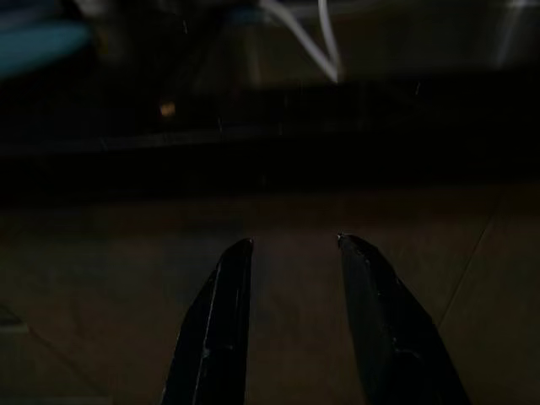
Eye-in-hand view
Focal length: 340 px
Question: Estimate the camera's range to pixel (452,292).
Answer: Approximately 0.362 m

Question: how far away is pixel (466,247) from the camera in this shot
Answer: Approximately 0.320 m

Question: Which is closest to the camera between pixel (146,255) and pixel (143,140)?
Answer: Pixel (143,140)

Question: Between pixel (477,331) and pixel (388,330), what's closest to the camera?
Answer: Pixel (388,330)

Question: what depth is pixel (59,301) at
Answer: Approximately 0.395 m

